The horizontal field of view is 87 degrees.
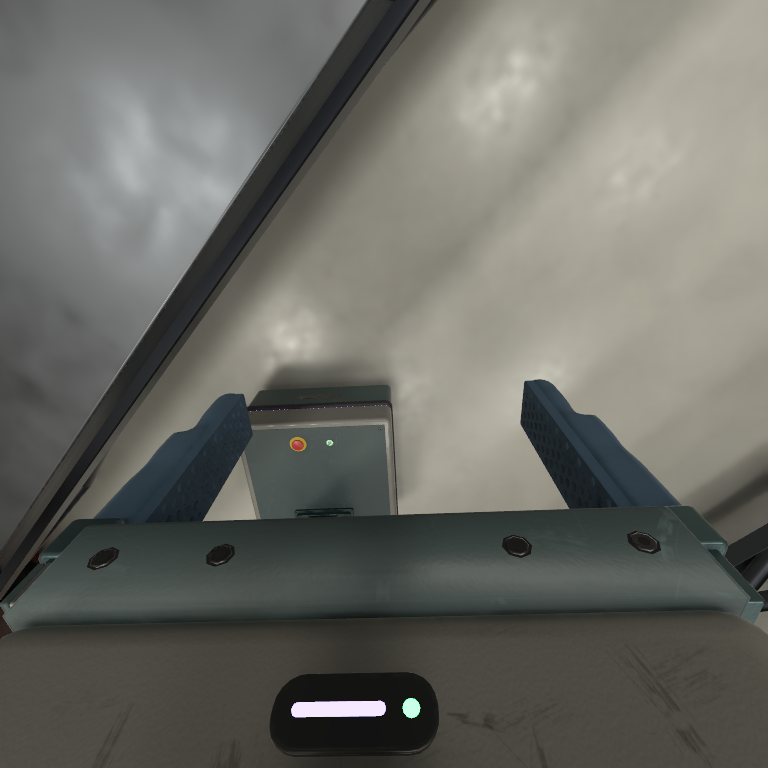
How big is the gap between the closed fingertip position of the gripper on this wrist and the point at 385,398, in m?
1.047

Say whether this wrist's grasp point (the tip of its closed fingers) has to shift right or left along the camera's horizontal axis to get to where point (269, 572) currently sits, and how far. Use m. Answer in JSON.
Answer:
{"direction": "left", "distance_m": 0.018}

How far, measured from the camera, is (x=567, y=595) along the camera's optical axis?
0.058 m

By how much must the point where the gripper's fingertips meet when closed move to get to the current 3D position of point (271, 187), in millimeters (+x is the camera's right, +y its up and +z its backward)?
(-93, 172, -167)

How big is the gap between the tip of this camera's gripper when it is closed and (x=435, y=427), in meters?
1.265

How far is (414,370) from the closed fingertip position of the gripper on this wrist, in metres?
1.160

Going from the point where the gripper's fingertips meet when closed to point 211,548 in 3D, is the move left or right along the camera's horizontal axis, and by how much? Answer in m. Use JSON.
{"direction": "left", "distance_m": 0.030}

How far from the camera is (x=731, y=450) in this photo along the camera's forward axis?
1.430m

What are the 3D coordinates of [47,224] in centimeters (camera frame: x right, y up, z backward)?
(-25.0, 11.8, -29.8)

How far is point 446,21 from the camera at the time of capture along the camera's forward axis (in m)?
0.945

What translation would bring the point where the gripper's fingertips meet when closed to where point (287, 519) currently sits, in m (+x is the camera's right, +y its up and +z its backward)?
(-0.018, -0.016, 0.087)

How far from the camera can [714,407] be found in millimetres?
1360

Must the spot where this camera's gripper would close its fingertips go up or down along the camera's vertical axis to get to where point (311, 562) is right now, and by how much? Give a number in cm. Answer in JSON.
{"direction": "down", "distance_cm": 2.0}

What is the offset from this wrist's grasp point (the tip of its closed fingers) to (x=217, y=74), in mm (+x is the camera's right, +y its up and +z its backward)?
(-107, 209, -95)

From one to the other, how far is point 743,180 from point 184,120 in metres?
1.409

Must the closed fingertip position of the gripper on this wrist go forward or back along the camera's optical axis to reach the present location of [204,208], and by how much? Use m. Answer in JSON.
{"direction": "forward", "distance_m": 0.128}

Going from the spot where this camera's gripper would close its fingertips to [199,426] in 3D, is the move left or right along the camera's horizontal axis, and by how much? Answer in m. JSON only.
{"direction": "left", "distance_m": 0.063}

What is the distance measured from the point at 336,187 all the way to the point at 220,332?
0.567m

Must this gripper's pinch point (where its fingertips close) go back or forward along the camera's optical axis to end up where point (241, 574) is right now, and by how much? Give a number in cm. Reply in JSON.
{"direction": "back", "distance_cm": 9.8}

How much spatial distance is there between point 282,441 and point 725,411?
146.9 cm
